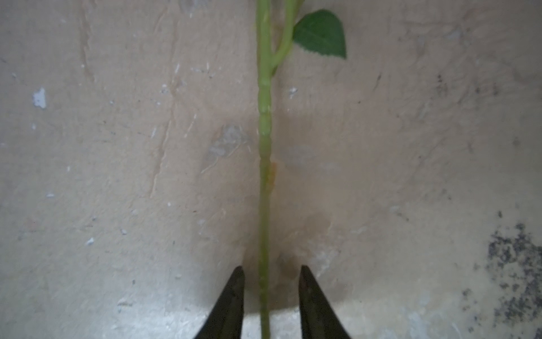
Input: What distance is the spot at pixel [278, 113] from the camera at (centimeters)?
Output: 10 centimeters
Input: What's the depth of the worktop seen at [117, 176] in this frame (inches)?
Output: 4 inches
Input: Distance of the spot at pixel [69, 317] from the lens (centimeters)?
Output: 9 centimeters
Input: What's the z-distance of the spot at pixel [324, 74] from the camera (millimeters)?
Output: 101 millimeters
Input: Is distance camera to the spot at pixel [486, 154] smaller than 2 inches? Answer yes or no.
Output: no
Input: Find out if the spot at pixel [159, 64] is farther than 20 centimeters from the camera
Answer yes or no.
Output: no
